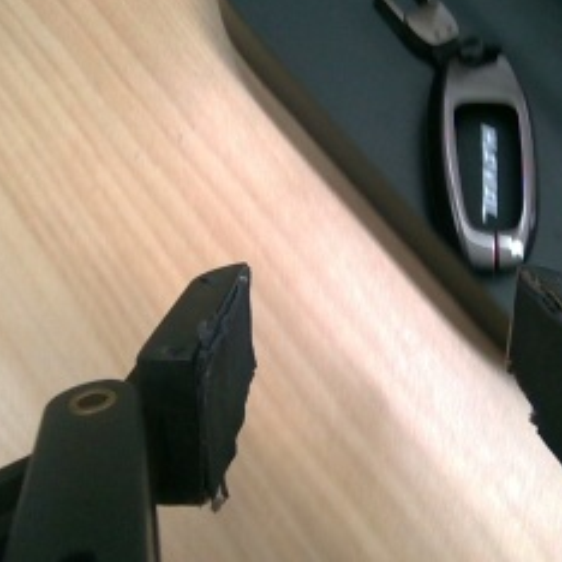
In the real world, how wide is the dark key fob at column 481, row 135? The dark key fob at column 481, row 135 is approximately 3.9cm in width.
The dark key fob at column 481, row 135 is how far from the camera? Along the camera's viewing axis, the dark key fob at column 481, row 135 is 20.1cm out.
